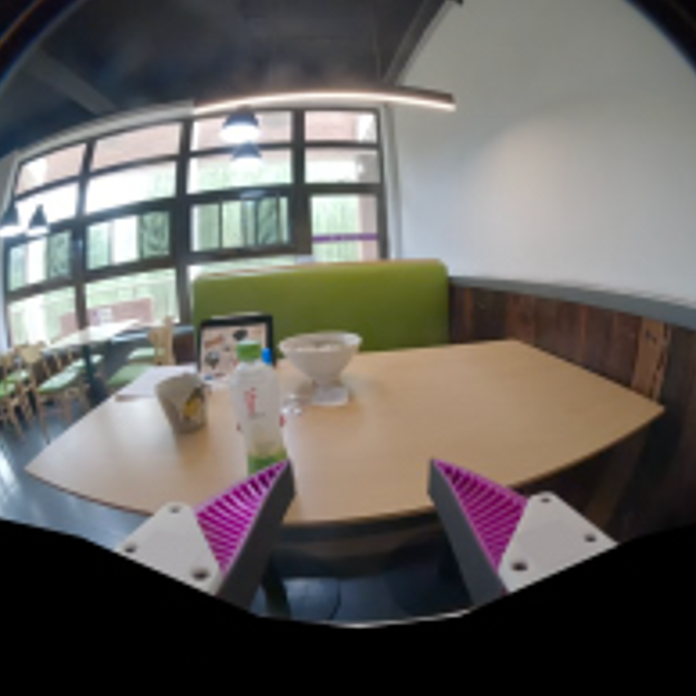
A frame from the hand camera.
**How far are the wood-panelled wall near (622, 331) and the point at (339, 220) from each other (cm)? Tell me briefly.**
About 288.7 centimetres, straight-line.

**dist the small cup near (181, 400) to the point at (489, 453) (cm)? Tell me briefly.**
Just about 49.4 centimetres.

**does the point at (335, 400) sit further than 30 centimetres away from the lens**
Yep.

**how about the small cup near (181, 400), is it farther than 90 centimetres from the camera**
Nope.

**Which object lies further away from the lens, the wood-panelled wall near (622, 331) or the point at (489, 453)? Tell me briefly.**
The more distant is the wood-panelled wall near (622, 331).

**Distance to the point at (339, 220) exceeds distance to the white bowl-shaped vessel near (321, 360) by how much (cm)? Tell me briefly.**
The point at (339, 220) sits 233.5 centimetres further back.

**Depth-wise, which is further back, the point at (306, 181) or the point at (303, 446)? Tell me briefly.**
The point at (306, 181) is more distant.

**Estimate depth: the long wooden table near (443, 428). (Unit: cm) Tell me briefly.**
Roughly 47.7 centimetres from the viewpoint.

